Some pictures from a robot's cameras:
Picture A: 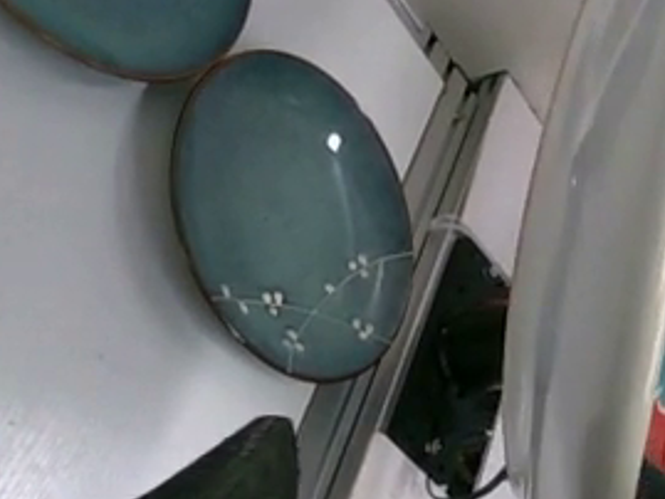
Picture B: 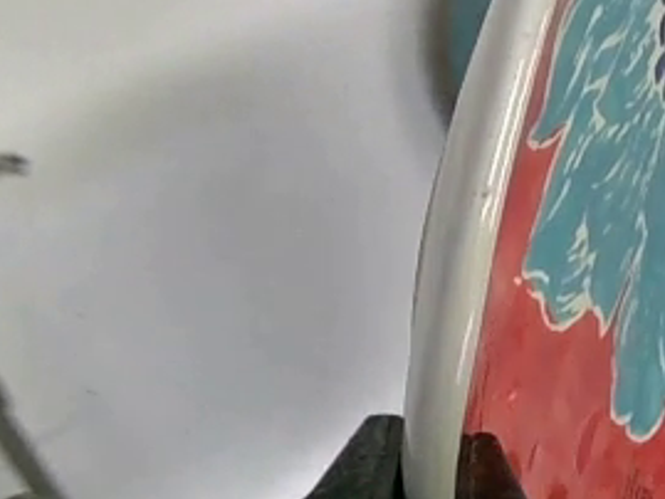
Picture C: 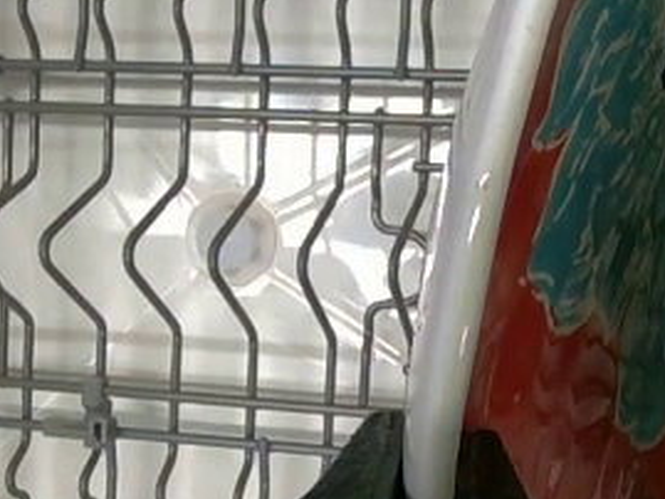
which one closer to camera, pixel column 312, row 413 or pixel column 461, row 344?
pixel column 461, row 344
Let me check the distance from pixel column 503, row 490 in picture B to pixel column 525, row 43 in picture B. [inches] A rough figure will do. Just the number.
2
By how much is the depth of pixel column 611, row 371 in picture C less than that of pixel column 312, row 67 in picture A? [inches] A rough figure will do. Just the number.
20
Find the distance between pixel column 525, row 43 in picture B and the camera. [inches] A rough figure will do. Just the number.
4
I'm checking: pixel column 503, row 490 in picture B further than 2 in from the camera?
Yes
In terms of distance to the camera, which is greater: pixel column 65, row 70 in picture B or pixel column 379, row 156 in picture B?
pixel column 379, row 156 in picture B
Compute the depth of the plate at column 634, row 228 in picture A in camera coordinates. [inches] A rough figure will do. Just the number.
4
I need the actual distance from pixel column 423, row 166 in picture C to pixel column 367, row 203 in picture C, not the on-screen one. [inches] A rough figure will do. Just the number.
1
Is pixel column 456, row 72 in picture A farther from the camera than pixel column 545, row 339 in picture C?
Yes
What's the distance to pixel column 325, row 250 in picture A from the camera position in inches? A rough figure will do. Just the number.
26
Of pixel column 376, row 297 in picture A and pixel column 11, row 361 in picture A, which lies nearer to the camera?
pixel column 11, row 361 in picture A
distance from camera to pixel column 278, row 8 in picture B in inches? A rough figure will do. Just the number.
23
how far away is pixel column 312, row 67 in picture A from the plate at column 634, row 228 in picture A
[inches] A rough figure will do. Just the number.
22
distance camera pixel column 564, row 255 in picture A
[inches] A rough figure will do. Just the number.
4
